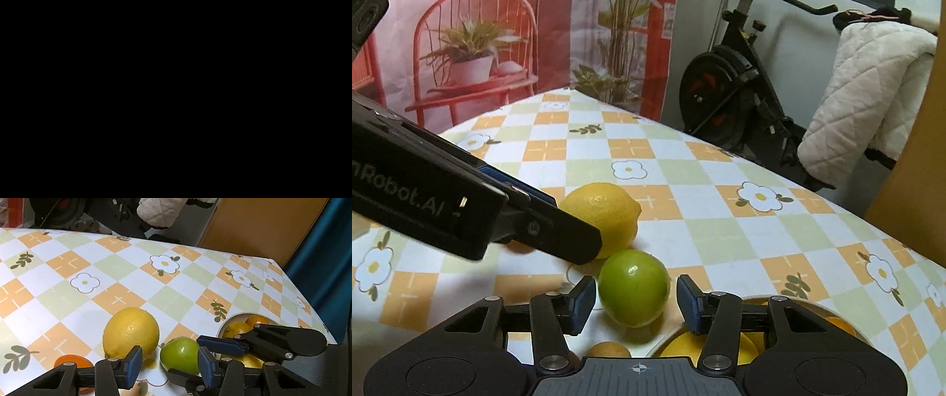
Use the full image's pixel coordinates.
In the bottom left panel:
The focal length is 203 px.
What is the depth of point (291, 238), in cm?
56.3
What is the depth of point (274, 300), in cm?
41.5
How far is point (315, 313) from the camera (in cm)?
46.1
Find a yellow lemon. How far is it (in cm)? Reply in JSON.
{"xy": [131, 332], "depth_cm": 18.2}
